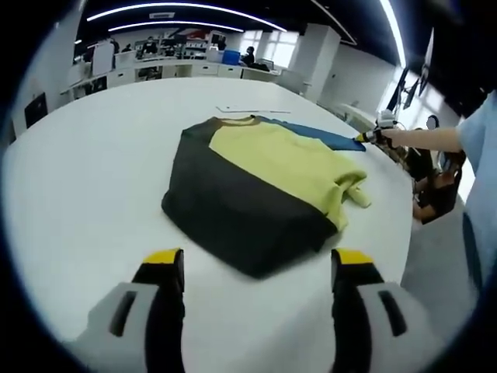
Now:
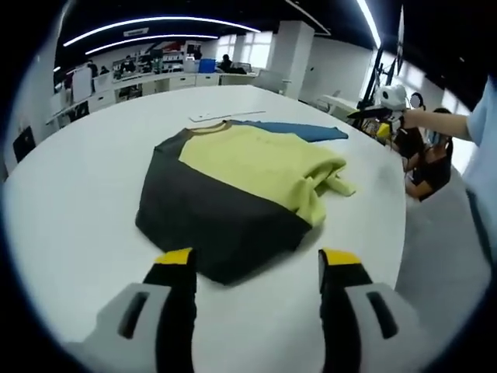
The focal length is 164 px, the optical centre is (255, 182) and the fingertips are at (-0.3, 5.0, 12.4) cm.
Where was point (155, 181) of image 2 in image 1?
[185, 165]
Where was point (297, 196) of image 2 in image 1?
[331, 201]
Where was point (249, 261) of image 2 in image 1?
[279, 257]
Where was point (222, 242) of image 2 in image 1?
[256, 236]
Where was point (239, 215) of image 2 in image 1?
[275, 212]
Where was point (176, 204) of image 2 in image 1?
[207, 192]
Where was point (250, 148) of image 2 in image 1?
[279, 147]
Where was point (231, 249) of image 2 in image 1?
[265, 243]
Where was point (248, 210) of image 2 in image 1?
[282, 207]
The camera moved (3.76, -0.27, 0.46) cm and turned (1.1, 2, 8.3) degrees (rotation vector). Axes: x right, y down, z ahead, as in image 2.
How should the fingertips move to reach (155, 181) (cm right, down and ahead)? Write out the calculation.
In image 1: (185, 165)
Lens distortion: too large to triangulate
Depth by eye ≈ 21.9 cm
Right of the camera ≈ -15.4 cm
Down from the camera ≈ -0.2 cm
From the fingertips = (right, down, depth) - fingertips = (-15.4, -0.2, 21.9) - (-0.3, 5.0, 12.4) = (-15.1, -5.2, 9.5) cm
Is that point where the fingertips would close? no
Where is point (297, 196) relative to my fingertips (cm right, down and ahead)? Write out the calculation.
In image 1: (331, 201)
Lens distortion: too large to triangulate
Depth by eye ≈ 18.1 cm
Right of the camera ≈ 4.8 cm
Down from the camera ≈ 1.5 cm
From the fingertips = (right, down, depth) - fingertips = (4.8, 1.5, 18.1) - (-0.3, 5.0, 12.4) = (5.1, -3.5, 5.7) cm
Is that point where the fingertips would close? no
